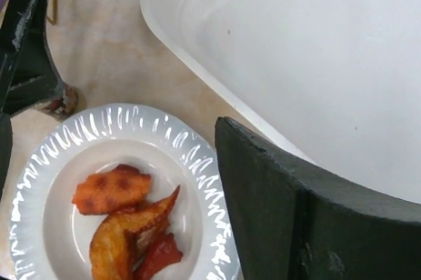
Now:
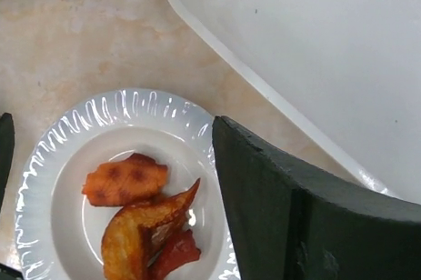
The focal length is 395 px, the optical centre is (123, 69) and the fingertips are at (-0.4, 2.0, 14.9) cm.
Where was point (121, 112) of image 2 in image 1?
[107, 126]
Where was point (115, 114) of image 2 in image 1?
[102, 128]
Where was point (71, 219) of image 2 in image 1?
[61, 227]
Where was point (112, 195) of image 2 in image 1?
[99, 204]
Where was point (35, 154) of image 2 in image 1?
[29, 166]
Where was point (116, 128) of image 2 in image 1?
[103, 141]
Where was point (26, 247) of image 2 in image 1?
[20, 255]
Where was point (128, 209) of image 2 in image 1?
[114, 215]
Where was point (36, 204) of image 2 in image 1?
[30, 213]
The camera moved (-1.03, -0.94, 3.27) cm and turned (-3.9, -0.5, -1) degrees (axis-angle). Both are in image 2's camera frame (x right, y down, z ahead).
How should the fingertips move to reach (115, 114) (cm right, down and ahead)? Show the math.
Same point in image 1: (102, 128)
Lens distortion: small
Corrected for the turn = (102, 128) rotated by (3.9, 0.5, 1) degrees = (105, 100)
Parallax in y = 100 - 114 = -14 px
Pixels from centre = 100 - 69 = 31 px
Depth = (focal length * move down - pixels from centre * move ahead) / parallax = (395 * (-0.94) - 31 * 3.27) / (-14) = (-371.3 - 101.37) / (-14) = -472.67 / (-14) = 33.8 cm
Right of the camera = (x - centre x) * depth / focal length = (115 - 123) * 33.8 / 395 = -0.7 cm
Down from the camera = (y - centre y) * depth / focal length = (114 - 69) * 33.8 / 395 = 3.9 cm
From the fingertips = (right, down, depth) - fingertips = (-0.7, 3.9, 33.8) - (-0.4, 2.0, 14.9) = (-0.3, 1.9, 18.9) cm
Between the fingers? no
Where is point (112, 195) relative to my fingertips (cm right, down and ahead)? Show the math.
Same point in image 1: (99, 204)
Lens distortion: small
Corrected for the turn = (99, 204) rotated by (3.9, 0.5, 1) degrees = (101, 174)
Parallax in y = 174 - 195 = -21 px
Pixels from centre = 174 - 69 = 105 px
Depth = (focal length * move down - pixels from centre * move ahead) / parallax = (395 * (-0.94) - 105 * 3.27) / (-21) = (-371.3 - 343.35) / (-21) = -714.65 / (-21) = 34.0 cm
Right of the camera = (x - centre x) * depth / focal length = (112 - 123) * 34.0 / 395 = -0.9 cm
Down from the camera = (y - centre y) * depth / focal length = (195 - 69) * 34.0 / 395 = 10.8 cm
From the fingertips = (right, down, depth) - fingertips = (-0.9, 10.8, 34.0) - (-0.4, 2.0, 14.9) = (-0.5, 8.8, 19.1) cm
Between the fingers? no
